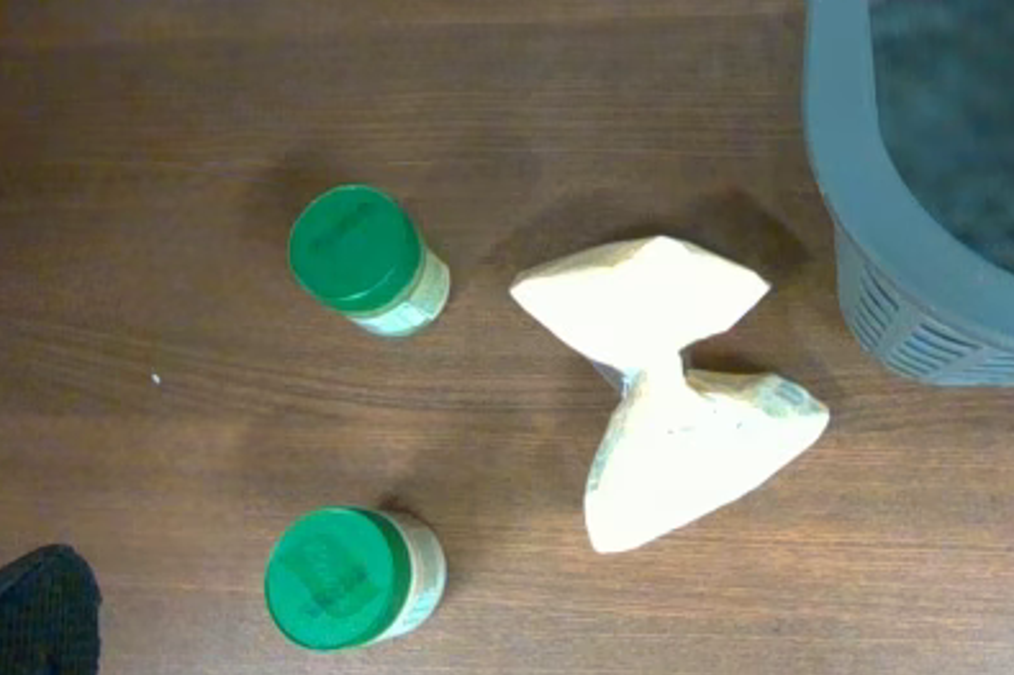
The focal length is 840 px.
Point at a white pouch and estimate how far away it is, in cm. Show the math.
Pixel: (640, 296)
Edge pixels: (631, 241), (719, 507)
Size in pixels = √((719 - 631)² + (507 - 241)²) = 280 px
Real size ≈ 14.6 cm
Depth = focal length × real size / size in pixels = 840 × 14.6 / 280 = 43.8 cm
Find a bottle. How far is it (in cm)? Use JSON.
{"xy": [365, 265], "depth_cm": 43.9}
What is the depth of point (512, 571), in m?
0.466
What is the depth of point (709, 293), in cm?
44.8
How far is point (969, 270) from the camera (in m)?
0.204
